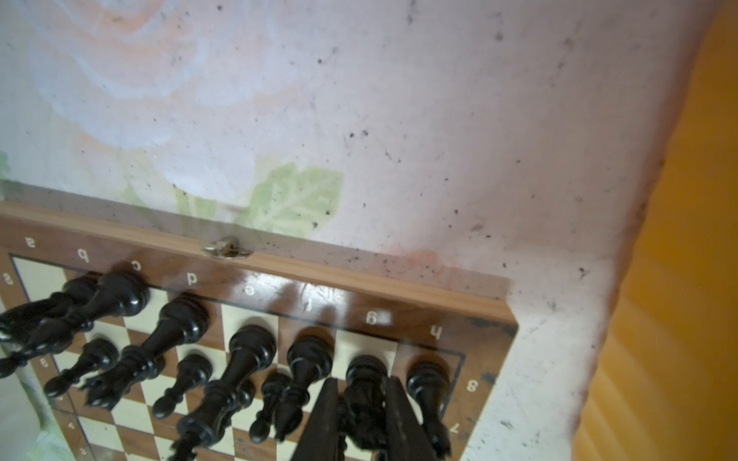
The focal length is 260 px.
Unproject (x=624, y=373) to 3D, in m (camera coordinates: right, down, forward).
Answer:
(0.092, 0.042, 0.090)

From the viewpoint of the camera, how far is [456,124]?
0.088 metres

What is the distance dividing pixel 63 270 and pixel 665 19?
23.4 centimetres

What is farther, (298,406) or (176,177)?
(176,177)

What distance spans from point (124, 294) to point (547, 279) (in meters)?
0.172

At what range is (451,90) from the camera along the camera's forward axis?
8.4cm

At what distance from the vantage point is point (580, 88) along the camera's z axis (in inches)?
3.14

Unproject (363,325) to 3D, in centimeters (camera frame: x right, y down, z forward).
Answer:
(0.1, 3.1, 10.5)

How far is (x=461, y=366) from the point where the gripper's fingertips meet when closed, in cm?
4.3

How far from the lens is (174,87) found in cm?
9.6

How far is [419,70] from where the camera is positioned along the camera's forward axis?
0.084 meters

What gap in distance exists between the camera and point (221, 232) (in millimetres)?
116

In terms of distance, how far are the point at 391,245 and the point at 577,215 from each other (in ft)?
0.222

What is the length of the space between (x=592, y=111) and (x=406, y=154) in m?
0.058

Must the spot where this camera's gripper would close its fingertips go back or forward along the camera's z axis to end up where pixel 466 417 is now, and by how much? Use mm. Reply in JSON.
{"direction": "forward", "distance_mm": 20}

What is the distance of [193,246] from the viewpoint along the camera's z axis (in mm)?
112

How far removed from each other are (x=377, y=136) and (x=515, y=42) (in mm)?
48

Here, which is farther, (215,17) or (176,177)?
(176,177)

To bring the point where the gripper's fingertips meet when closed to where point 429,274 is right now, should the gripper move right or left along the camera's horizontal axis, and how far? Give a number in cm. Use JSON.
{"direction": "right", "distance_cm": 2.9}

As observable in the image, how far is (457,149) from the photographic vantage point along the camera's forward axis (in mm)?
91

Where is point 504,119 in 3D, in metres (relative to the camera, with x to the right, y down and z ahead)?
(0.047, -0.039, 0.085)

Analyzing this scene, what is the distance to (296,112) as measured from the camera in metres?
0.093

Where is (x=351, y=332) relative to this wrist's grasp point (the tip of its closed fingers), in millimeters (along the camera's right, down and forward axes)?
(-3, -16, 12)
